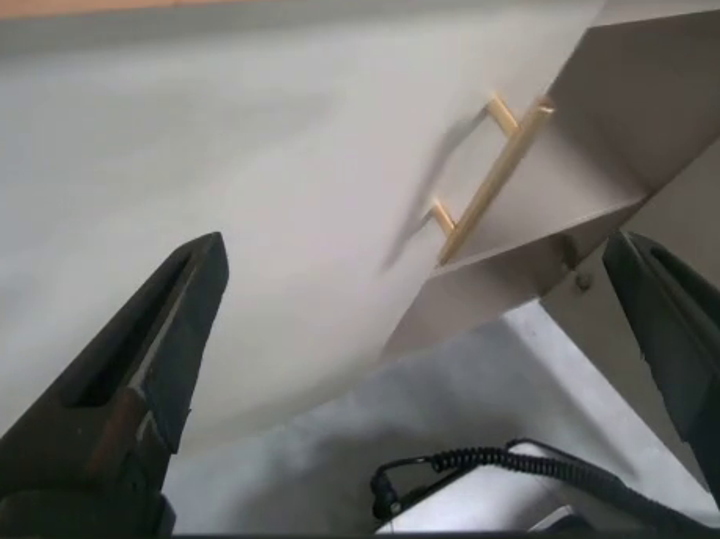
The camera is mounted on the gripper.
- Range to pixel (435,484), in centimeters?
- Approx. 60.5 centimeters
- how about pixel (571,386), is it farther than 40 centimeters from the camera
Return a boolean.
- True
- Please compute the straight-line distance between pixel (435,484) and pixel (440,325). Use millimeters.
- Approx. 253 millimeters
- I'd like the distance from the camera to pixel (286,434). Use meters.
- Approx. 0.802 meters
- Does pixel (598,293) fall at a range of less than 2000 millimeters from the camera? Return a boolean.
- True
